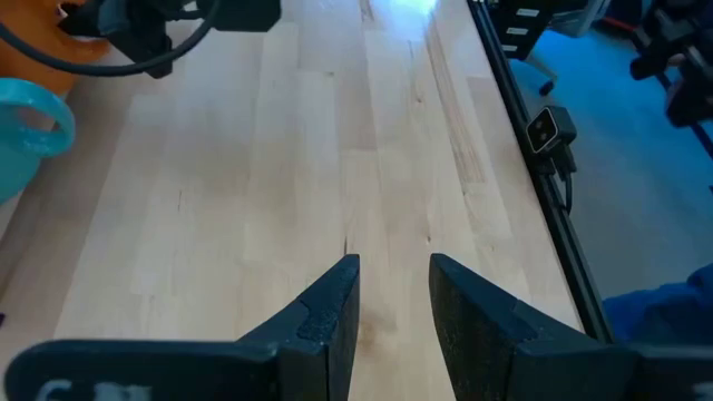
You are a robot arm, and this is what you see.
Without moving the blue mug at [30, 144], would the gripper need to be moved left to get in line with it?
yes
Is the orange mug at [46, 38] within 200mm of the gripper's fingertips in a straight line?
no
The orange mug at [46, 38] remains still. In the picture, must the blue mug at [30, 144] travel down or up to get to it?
up
